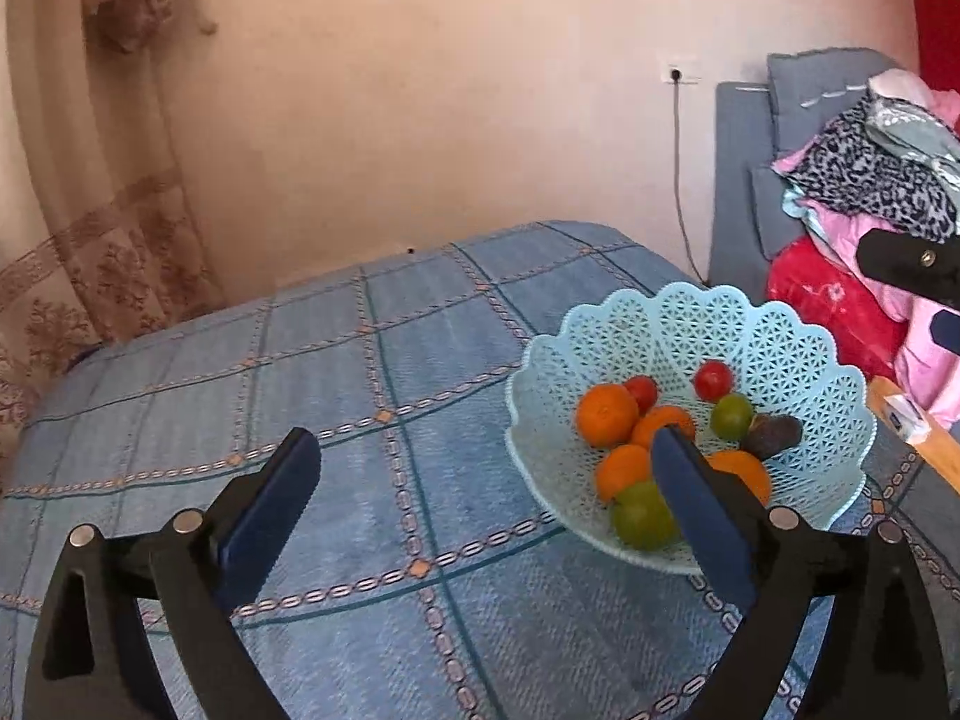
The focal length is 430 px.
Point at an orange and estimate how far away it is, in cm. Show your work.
Location: (603, 416)
Edges: (575, 415), (638, 415)
Size in pixels = 638 - 575 = 63 px
True size ≈ 3.7 cm
Distance = focal length × true size / size in pixels = 430 × 3.7 / 63 = 25.3 cm
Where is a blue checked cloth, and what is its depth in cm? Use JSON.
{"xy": [425, 612], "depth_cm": 18.0}
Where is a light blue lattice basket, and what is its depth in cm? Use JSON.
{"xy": [782, 363], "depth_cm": 24.1}
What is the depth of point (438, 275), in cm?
48.7
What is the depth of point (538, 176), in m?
1.22
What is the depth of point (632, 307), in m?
0.30
